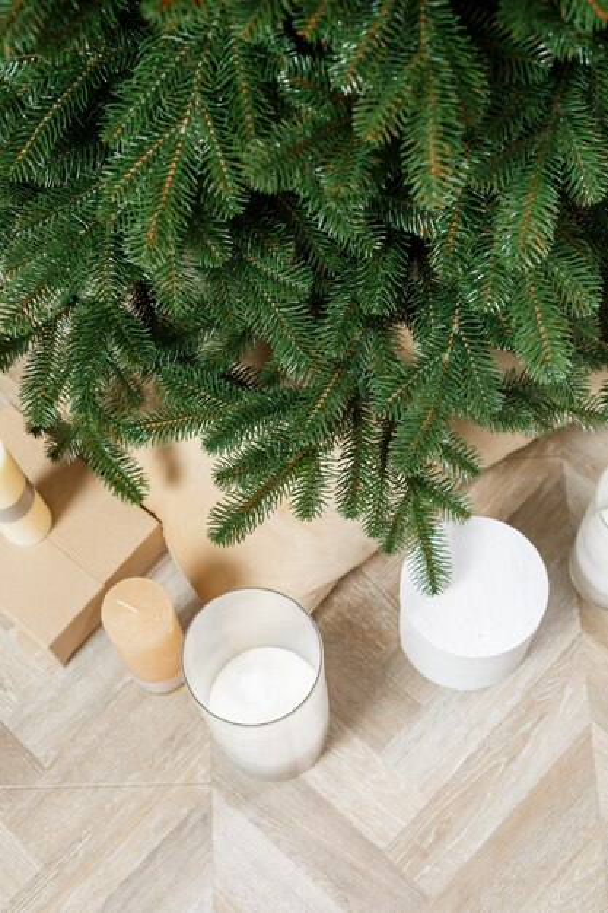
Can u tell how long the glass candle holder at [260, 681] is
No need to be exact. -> 0.2 m.
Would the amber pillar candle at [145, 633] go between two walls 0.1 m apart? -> Yes.
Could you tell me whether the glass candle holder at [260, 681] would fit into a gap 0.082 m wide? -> No.
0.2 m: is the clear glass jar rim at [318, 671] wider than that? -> No.
